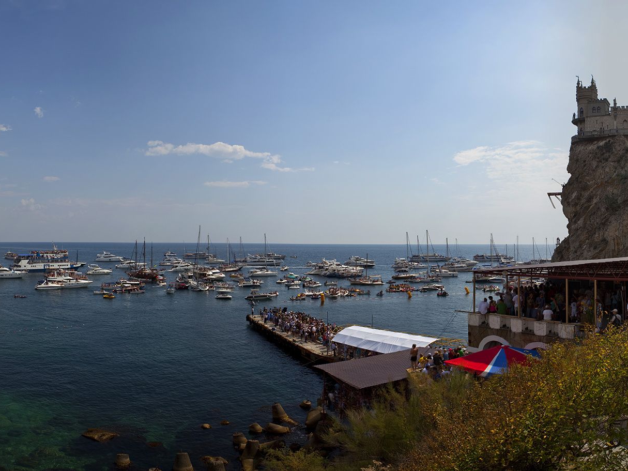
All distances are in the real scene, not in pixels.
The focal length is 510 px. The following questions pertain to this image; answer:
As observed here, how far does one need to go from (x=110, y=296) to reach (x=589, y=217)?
2260 inches

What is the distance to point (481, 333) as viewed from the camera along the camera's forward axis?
20777mm

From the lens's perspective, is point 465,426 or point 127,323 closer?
point 465,426

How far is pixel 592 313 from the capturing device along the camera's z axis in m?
17.9

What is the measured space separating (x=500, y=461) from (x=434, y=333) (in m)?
41.1

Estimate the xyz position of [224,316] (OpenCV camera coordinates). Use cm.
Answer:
(-1018, 903, 5610)

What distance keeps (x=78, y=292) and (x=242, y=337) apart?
40.8 meters

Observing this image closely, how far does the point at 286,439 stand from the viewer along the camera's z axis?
21.7 metres

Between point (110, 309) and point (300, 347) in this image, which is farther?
point (110, 309)

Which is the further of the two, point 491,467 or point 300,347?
point 300,347

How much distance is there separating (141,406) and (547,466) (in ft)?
73.1

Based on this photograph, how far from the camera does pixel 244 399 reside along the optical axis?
2725cm

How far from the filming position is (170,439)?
21343 mm

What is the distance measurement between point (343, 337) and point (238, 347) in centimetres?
1290

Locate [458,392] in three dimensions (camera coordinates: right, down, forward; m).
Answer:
(3.73, 4.11, 13.67)

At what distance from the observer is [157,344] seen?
40.6 meters

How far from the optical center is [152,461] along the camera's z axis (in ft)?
63.1

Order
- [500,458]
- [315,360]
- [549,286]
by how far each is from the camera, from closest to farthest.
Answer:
[500,458] → [549,286] → [315,360]

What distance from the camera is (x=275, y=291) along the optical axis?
78812 millimetres

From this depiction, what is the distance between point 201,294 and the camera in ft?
245

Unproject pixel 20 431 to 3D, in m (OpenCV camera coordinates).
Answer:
(-12.98, 8.69, 21.46)

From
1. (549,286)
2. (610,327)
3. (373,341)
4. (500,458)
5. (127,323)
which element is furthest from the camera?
(127,323)

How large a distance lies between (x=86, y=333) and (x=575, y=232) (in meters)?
45.3
